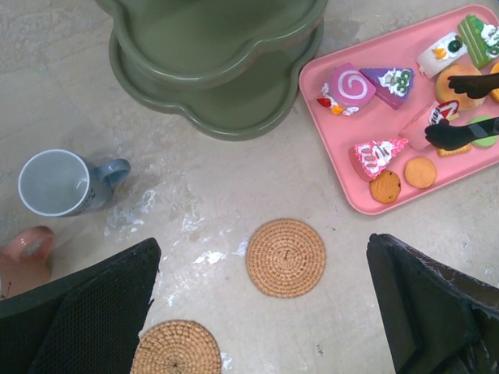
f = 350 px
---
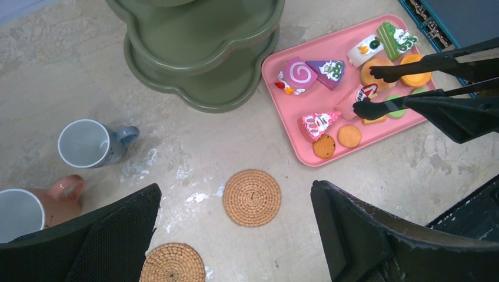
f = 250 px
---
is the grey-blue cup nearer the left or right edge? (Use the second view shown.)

left

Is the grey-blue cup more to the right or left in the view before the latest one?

left

